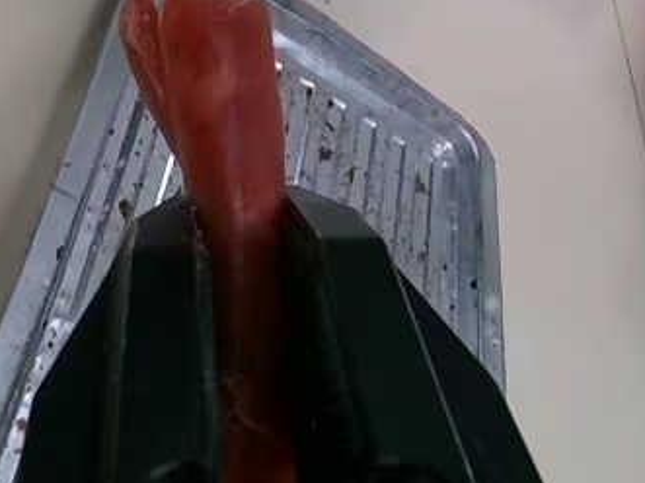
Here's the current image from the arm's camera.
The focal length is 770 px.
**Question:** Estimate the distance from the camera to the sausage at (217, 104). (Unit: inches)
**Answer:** 3.2 inches

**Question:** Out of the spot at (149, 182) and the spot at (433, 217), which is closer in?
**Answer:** the spot at (149, 182)

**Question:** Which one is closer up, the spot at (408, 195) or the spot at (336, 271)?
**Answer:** the spot at (336, 271)

